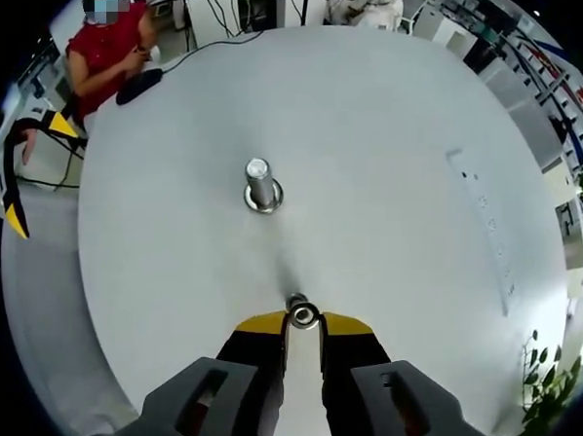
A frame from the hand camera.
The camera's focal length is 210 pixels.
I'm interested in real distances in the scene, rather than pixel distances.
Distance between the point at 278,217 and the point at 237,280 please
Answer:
around 7 centimeters
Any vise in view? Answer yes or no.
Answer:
no
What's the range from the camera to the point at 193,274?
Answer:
around 19 centimeters
